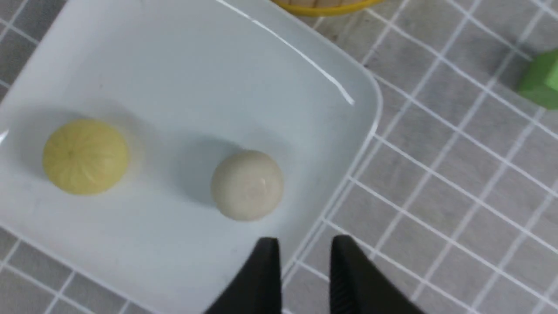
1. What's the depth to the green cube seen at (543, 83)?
About 27.9 centimetres
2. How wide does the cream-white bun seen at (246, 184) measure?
About 5.0 centimetres
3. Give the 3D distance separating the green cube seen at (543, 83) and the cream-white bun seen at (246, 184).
About 22.0 centimetres
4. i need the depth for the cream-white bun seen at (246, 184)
About 26.1 centimetres
